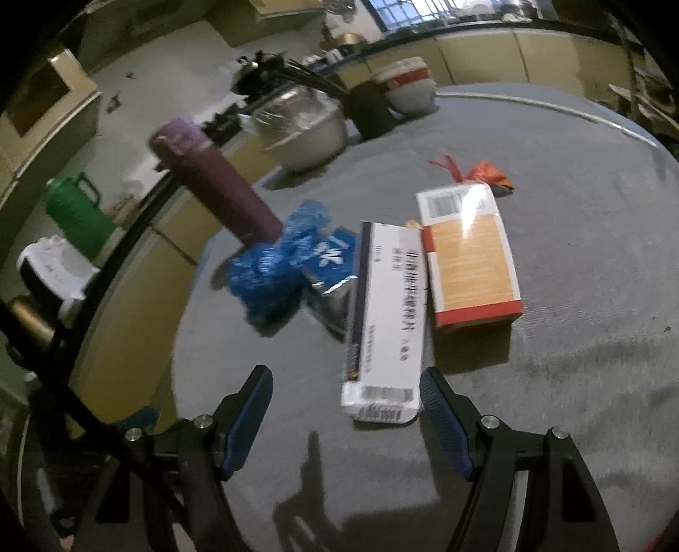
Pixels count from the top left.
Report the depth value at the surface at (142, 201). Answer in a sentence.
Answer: The camera is separated from the surface at (142, 201) by 754 mm.
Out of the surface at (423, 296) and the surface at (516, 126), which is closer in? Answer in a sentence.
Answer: Depth-wise, of the surface at (423, 296) and the surface at (516, 126), the nearer is the surface at (423, 296).
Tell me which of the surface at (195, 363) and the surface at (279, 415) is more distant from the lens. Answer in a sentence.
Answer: Between the surface at (195, 363) and the surface at (279, 415), the more distant from the lens is the surface at (195, 363).
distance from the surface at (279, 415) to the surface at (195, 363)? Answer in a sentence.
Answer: A string stretched from the surface at (279, 415) to the surface at (195, 363) would measure 171 mm.
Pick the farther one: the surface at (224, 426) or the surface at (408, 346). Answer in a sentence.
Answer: Of the surface at (224, 426) and the surface at (408, 346), the one farther from the camera is the surface at (408, 346).
